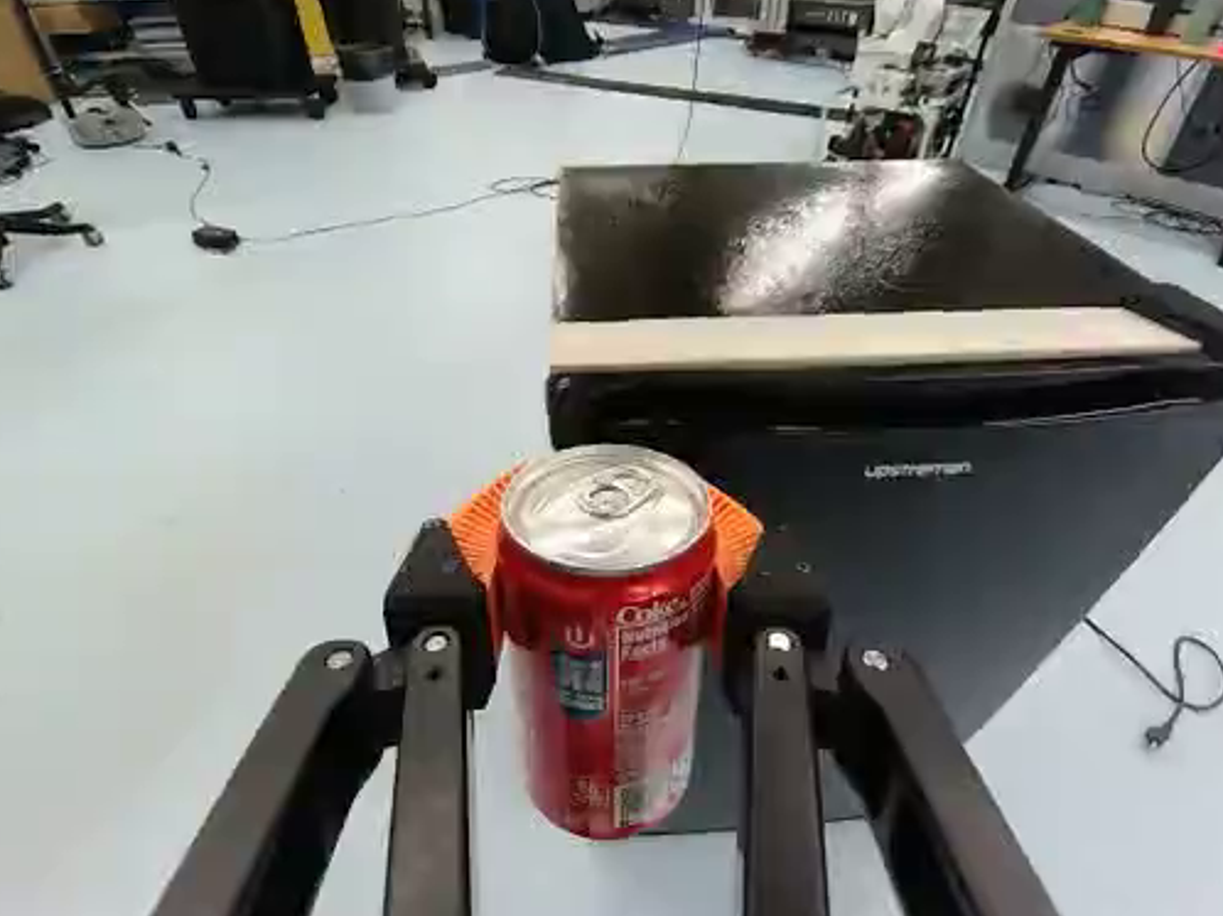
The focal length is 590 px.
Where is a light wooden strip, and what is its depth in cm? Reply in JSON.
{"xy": [1067, 332], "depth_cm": 39.6}
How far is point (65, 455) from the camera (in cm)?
137.5
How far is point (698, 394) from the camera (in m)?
0.363
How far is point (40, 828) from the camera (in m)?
0.789
